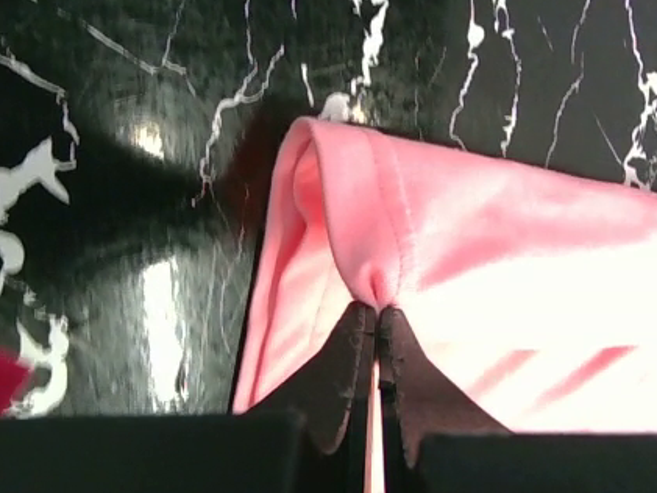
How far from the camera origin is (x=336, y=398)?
9.1 centimetres

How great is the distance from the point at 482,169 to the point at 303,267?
2.64 inches

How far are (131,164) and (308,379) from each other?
0.280ft

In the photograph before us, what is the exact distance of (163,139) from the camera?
6.18 inches

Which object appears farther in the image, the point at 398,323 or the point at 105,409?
the point at 105,409

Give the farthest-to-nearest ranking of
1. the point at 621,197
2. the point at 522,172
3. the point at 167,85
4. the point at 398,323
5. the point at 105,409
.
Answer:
the point at 621,197 → the point at 522,172 → the point at 105,409 → the point at 167,85 → the point at 398,323

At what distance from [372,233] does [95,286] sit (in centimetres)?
7.2

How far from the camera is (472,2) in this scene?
0.622 ft

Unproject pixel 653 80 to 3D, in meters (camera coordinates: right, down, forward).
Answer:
(0.141, -0.072, 0.250)

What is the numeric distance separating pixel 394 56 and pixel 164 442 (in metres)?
0.164

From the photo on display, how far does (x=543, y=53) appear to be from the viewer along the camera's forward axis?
8.36 inches

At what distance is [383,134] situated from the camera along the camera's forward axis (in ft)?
0.589

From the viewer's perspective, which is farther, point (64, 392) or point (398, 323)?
point (64, 392)

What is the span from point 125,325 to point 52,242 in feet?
0.098

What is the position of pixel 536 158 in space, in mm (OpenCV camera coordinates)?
(80, -34, 228)

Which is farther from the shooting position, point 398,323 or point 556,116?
point 556,116

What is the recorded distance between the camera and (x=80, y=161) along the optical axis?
0.149 meters

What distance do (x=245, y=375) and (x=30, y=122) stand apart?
9.3cm

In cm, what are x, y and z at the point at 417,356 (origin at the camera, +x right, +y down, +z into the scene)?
(1.6, 1.9, 10.7)

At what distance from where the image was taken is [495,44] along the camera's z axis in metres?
0.200

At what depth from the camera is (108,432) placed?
36 mm

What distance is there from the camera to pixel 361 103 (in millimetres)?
182

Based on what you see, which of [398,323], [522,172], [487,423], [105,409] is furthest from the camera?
[522,172]
